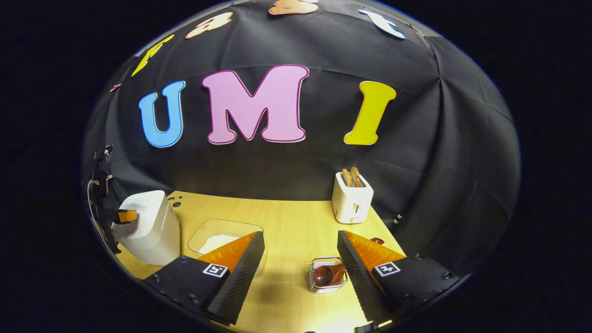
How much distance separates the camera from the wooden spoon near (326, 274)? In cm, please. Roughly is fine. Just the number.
26
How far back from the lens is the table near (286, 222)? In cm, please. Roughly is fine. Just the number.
56
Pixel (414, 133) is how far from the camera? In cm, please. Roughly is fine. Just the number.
49
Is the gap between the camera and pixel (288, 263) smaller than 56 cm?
yes
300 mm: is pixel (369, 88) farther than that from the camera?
yes
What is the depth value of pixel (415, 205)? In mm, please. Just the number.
548
